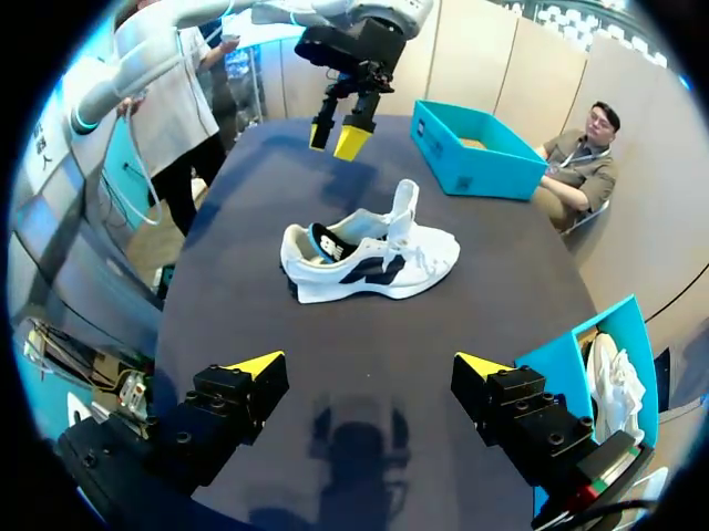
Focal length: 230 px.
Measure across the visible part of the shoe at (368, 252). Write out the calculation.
Actual size: about 13.7 cm
Edge pixels: (353, 213), (386, 295)
Size in pixels = sqrt((386 - 353)^2 + (295 - 213)^2) = 88 px
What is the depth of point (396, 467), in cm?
23.5
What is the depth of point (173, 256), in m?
1.31
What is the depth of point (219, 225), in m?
0.45
